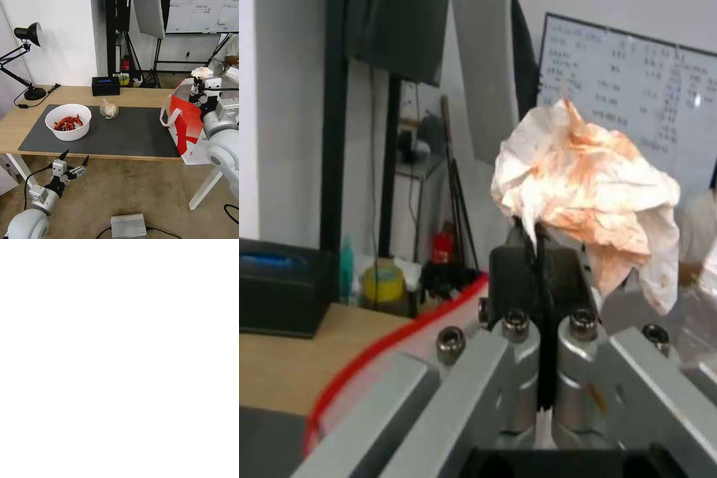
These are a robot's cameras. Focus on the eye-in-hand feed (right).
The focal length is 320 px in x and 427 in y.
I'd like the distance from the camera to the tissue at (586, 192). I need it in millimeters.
roughly 133 mm
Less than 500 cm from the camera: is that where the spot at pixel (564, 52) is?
yes
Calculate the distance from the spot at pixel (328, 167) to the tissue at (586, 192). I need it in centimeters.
roughly 82.5 cm
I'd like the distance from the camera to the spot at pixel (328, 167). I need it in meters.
roughly 0.834 m
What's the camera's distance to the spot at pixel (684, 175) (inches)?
roughly 107.7 in
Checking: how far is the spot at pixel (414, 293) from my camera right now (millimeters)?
roughly 1322 mm
